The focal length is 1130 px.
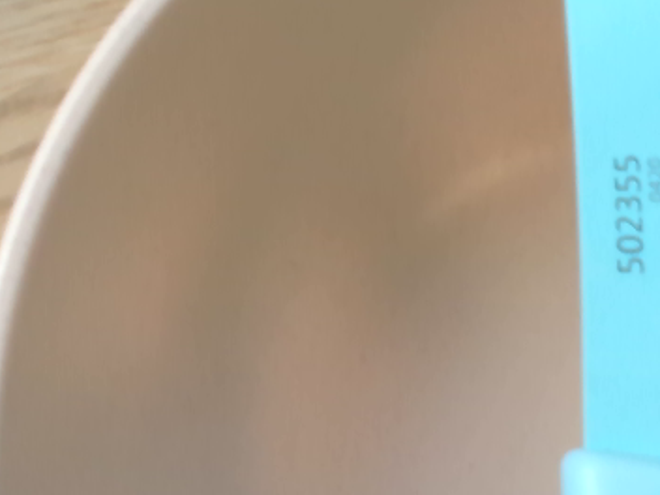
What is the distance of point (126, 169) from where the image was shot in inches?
6.71

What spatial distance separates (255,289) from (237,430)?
24 millimetres

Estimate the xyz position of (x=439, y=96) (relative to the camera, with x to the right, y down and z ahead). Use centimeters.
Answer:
(2.0, -2.8, 21.1)

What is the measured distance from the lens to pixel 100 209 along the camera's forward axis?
16.8 centimetres

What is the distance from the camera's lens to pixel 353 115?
203mm

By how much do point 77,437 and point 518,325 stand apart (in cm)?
9.1

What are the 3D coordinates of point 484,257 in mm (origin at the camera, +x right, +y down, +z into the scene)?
(31, 2, 224)

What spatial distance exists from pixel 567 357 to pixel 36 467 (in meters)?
0.10

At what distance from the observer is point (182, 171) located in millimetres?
181

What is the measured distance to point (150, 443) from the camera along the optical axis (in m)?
0.18

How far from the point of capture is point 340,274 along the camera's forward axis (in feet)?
0.70

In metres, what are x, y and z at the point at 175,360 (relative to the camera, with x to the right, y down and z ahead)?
(-0.025, 0.018, 0.188)

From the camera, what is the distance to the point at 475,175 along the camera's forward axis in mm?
223

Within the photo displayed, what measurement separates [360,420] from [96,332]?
6.1 centimetres

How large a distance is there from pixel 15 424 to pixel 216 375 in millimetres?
45

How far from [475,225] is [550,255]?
16 millimetres

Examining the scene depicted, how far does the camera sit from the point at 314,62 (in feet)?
0.62

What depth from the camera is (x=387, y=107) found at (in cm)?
20.6

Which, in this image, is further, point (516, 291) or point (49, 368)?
point (516, 291)
